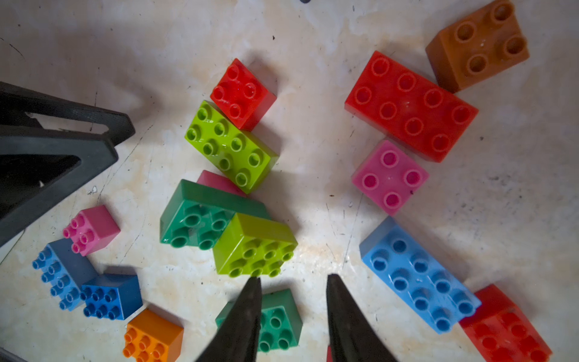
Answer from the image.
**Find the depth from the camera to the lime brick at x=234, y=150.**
Somewhere near 14.0 cm.

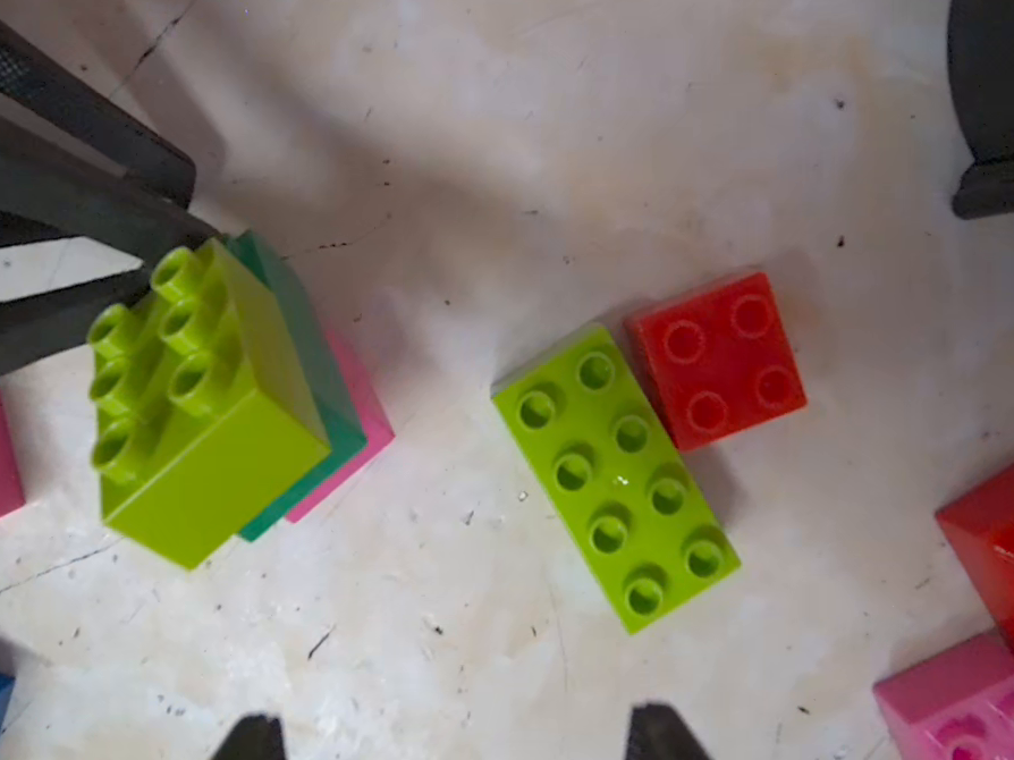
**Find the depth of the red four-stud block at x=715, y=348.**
Somewhere near 18.0 cm.

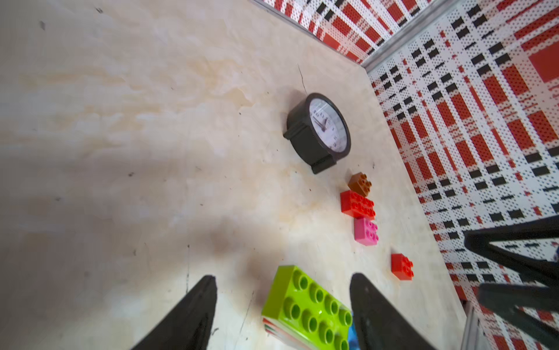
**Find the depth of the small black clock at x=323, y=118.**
Somewhere near 31.4 cm.

